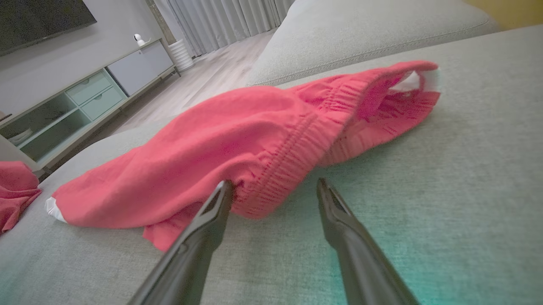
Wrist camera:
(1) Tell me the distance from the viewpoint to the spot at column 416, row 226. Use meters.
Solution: The camera sees the spot at column 416, row 226 at a depth of 0.103 m.
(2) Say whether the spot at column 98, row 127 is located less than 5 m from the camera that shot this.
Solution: Yep
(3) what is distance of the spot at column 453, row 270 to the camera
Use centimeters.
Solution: The z-distance from the camera to the spot at column 453, row 270 is 8.7 cm.
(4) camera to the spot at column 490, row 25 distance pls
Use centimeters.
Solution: Looking through the camera, the spot at column 490, row 25 is about 36.1 cm away.
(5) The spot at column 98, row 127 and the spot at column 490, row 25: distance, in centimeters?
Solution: The spot at column 490, row 25 lies at a distance from the spot at column 98, row 127 of about 260.7 cm.
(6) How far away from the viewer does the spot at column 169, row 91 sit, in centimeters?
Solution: The estimated depth of the spot at column 169, row 91 from the camera is 238.4 cm.
